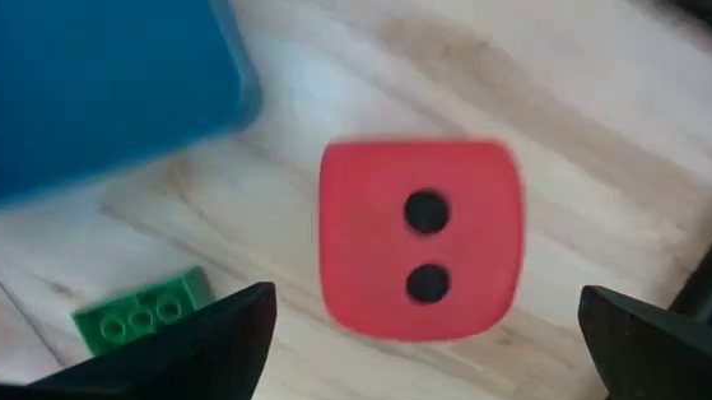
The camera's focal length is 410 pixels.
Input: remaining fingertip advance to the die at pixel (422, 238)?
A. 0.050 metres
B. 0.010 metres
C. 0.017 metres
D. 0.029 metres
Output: A.
